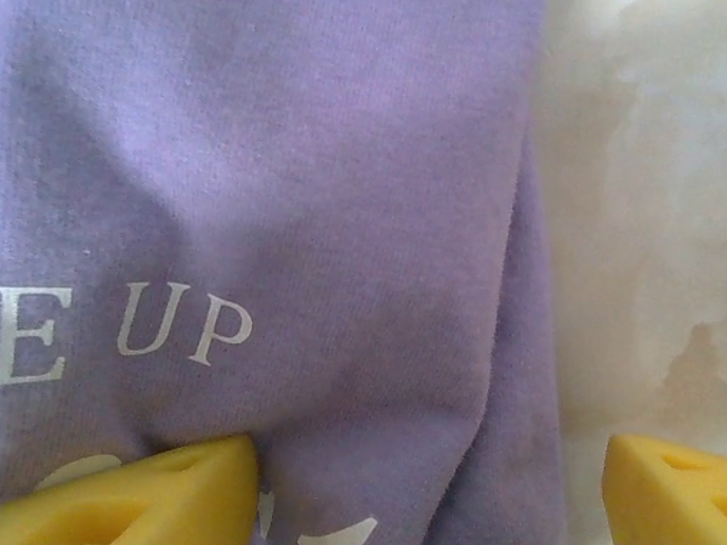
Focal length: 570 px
How much should the hand move in the plane perpendicular to the gripper's axis to point right at the t-shirt at [258, 215]? left: 2.4 cm / up: 4.3 cm
